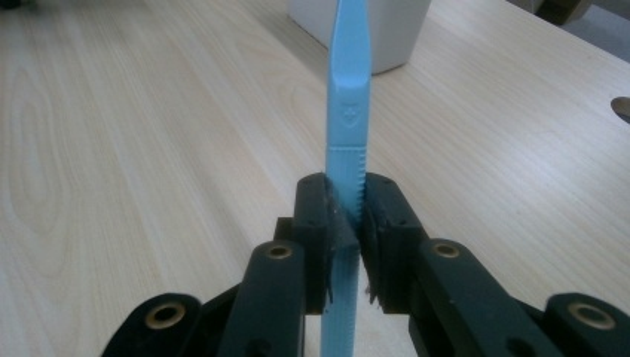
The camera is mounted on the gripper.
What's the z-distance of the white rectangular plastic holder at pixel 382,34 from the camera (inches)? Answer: It's 10.4in away.
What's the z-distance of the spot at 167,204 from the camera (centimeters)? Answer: The depth is 20.0cm.
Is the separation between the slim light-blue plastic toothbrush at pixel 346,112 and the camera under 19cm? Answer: yep
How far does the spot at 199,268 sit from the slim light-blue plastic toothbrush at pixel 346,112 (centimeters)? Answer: Estimated: 13.8cm.
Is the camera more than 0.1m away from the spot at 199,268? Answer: yep
